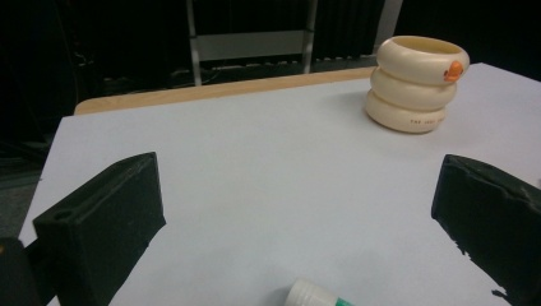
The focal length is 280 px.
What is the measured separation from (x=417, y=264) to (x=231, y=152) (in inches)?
7.93

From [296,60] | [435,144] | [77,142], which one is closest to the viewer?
[77,142]

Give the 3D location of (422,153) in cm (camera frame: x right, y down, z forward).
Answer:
(17.6, 0.0, 31.9)

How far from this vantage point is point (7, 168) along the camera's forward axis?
3.749 feet

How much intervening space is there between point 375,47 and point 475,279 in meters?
2.924

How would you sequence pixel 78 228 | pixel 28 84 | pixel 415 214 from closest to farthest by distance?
pixel 78 228
pixel 415 214
pixel 28 84

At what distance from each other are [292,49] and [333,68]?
2.182 ft

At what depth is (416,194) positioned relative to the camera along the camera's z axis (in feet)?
0.862

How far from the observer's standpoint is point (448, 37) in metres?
1.172

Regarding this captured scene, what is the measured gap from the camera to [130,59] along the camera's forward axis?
1.706 metres

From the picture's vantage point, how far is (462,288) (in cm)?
18.9

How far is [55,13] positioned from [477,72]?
4.584 feet

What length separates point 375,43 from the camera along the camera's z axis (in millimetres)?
2708

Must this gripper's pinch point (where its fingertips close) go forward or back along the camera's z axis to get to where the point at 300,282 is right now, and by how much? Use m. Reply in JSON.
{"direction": "forward", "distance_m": 0.058}

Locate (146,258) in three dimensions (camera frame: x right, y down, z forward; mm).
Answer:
(-90, 75, 199)

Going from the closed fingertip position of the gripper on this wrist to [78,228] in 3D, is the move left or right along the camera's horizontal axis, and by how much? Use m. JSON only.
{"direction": "left", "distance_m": 0.048}

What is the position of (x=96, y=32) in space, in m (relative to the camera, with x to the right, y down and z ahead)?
(-1.038, -0.723, 1.636)

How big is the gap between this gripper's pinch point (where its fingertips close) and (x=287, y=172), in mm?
169

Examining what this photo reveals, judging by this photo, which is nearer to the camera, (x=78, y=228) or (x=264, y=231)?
(x=78, y=228)

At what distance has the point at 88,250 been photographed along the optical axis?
2.29 inches

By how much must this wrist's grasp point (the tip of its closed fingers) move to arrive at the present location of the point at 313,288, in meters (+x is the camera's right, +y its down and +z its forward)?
(0.016, 0.075, 0.054)

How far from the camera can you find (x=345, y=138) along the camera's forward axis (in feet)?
1.108

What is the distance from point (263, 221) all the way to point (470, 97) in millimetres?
433

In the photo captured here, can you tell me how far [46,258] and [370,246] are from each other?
0.206m

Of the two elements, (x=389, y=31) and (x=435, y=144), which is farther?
(x=389, y=31)

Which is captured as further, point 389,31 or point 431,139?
point 389,31

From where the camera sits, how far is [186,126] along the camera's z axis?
1.133 ft
